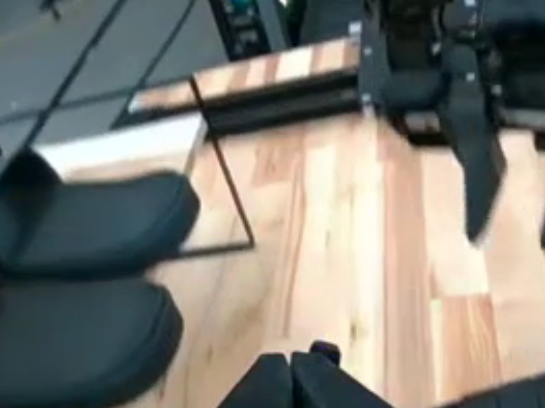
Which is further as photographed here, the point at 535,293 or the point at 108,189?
the point at 535,293

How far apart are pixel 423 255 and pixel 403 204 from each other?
0.247 feet

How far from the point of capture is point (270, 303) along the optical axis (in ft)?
1.89

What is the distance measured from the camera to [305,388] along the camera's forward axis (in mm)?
85

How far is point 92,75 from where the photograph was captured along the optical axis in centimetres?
331.4

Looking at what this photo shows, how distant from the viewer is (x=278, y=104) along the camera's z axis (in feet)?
2.68

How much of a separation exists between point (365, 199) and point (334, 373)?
0.57m

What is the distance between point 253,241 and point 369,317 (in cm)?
15.9

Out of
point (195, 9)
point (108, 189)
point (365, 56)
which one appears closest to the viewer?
point (108, 189)

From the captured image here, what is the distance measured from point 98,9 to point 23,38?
1.605ft

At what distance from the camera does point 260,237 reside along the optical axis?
0.65 metres

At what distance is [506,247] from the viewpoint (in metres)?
0.55

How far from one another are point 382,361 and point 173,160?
8.55 inches

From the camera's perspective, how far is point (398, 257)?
577 millimetres

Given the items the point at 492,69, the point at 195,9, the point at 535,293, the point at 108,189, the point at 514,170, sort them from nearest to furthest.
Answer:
the point at 492,69, the point at 108,189, the point at 535,293, the point at 514,170, the point at 195,9

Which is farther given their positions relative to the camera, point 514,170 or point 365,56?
point 365,56

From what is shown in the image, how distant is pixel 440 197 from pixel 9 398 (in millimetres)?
425

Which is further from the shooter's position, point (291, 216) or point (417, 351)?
point (291, 216)

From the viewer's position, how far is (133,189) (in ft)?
1.47

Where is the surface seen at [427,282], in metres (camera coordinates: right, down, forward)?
(0.124, 0.064, 0.544)

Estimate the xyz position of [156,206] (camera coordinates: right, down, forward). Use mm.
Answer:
(-74, 2, 423)

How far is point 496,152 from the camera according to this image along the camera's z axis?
16.17 inches

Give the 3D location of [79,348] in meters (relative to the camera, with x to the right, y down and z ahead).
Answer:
(-0.101, 0.076, 0.342)
